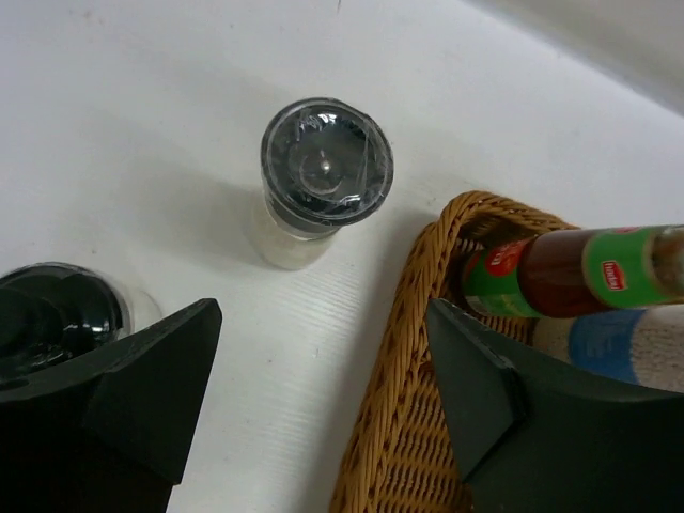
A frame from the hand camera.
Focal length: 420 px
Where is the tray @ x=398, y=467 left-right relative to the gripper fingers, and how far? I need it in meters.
Something like 0.050 m to the right.
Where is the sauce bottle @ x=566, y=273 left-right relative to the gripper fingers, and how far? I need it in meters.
Something like 0.128 m to the right.
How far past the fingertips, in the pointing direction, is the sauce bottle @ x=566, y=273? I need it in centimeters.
Around 5.3 cm to go.
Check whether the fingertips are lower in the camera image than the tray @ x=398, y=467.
No.
